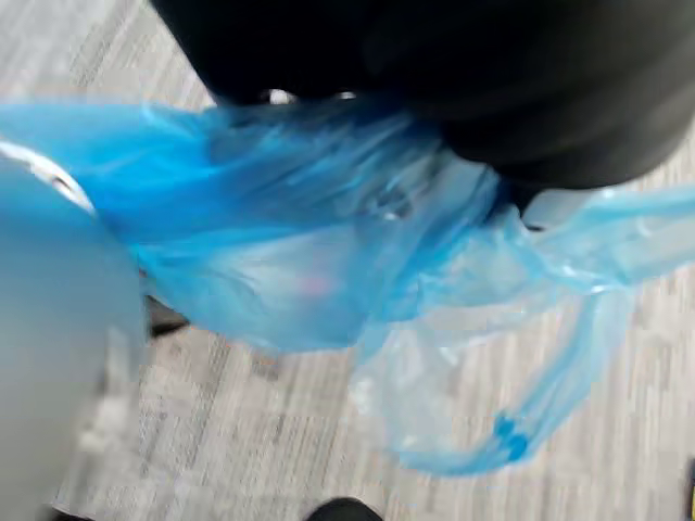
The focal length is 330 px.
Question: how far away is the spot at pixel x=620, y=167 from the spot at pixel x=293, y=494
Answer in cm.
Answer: ~64 cm.

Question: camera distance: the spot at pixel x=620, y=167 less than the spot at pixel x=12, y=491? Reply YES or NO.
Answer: YES.

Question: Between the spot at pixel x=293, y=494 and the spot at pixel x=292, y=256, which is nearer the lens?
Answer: The spot at pixel x=292, y=256.

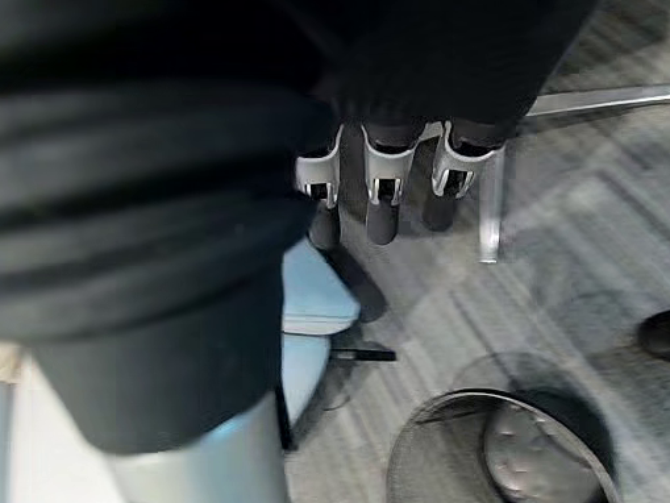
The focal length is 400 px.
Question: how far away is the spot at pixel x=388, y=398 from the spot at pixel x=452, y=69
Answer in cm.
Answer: ~73 cm.

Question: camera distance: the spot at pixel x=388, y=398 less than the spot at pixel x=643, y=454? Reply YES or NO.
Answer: NO.

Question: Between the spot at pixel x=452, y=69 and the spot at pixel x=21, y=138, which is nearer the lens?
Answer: The spot at pixel x=21, y=138.

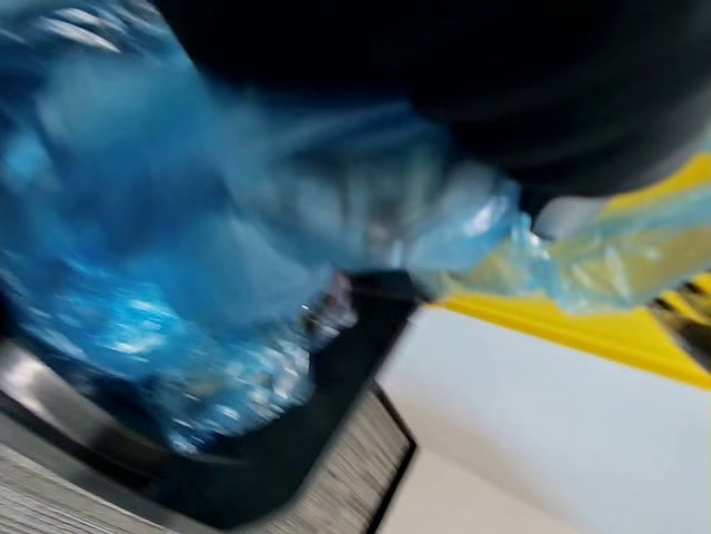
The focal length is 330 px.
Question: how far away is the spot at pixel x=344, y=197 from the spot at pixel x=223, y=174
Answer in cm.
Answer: ~3 cm.

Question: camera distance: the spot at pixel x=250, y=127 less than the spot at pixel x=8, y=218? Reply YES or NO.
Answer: YES.

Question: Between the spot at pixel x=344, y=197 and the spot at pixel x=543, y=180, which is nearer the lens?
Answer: The spot at pixel x=543, y=180.

